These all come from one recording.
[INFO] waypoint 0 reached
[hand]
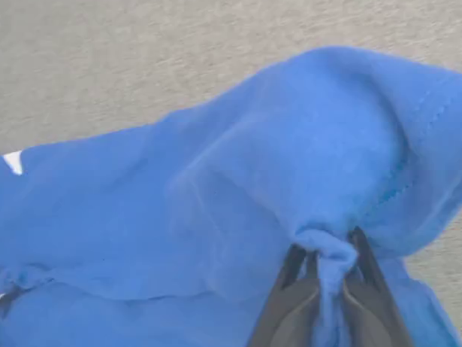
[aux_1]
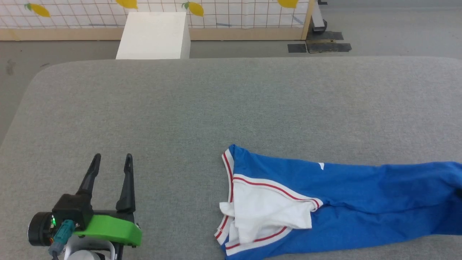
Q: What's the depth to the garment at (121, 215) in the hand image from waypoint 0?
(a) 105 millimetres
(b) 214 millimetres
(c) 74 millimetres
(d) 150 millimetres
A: b
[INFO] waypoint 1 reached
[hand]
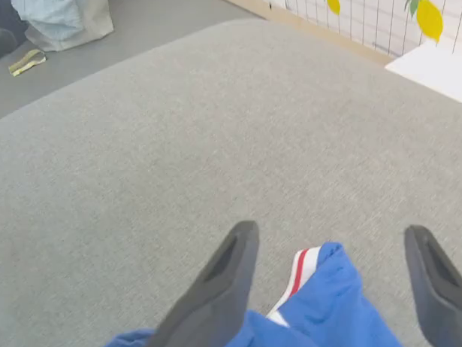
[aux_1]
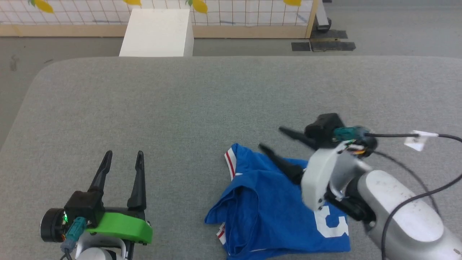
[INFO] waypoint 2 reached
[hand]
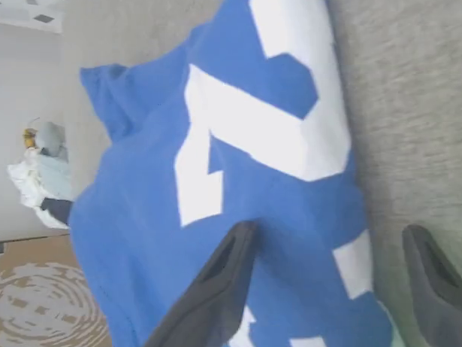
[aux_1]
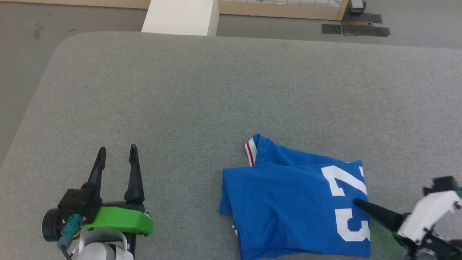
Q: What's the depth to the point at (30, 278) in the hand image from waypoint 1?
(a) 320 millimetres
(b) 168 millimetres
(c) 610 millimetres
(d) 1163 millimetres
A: a
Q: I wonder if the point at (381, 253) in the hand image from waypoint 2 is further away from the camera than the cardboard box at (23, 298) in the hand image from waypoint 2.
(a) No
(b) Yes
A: a
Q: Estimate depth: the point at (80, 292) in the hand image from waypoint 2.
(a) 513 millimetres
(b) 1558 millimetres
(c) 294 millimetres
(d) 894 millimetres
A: b
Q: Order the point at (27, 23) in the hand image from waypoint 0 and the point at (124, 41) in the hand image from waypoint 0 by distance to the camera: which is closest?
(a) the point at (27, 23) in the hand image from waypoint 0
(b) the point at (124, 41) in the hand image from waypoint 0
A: b
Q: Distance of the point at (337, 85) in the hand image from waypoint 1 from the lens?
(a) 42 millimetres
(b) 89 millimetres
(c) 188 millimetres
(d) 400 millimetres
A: d
